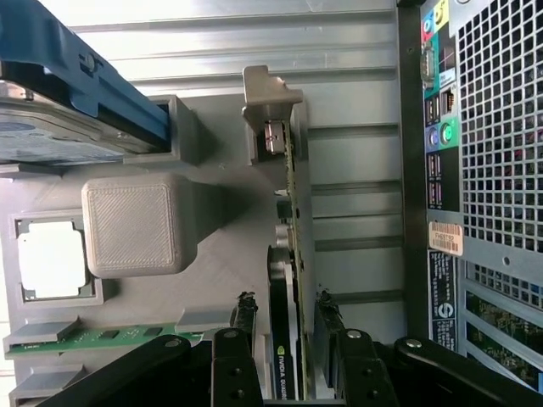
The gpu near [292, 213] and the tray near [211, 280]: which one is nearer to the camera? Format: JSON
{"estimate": "gpu"}
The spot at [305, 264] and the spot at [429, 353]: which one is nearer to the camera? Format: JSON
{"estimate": "spot at [429, 353]"}
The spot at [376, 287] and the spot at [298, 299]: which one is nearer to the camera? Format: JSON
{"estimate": "spot at [298, 299]"}
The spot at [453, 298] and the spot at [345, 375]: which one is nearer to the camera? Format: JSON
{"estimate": "spot at [345, 375]"}
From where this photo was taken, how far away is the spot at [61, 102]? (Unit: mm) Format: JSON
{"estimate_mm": 97}
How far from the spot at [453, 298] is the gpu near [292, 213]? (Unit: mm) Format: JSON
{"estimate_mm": 145}
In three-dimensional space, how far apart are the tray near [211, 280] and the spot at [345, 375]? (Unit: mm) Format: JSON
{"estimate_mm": 164}
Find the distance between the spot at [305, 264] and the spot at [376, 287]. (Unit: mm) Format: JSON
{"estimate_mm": 54}
